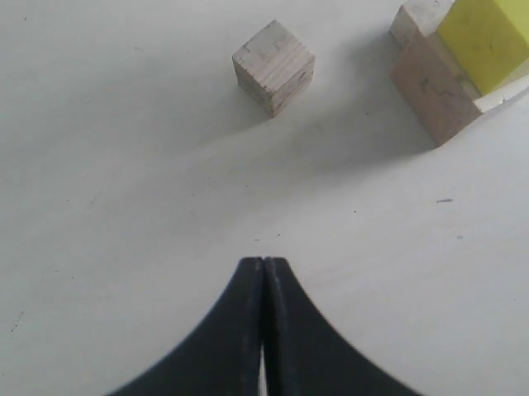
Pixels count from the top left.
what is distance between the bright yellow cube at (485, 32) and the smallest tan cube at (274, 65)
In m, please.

0.151

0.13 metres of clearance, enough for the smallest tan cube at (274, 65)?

Yes

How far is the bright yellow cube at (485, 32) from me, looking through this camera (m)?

0.257

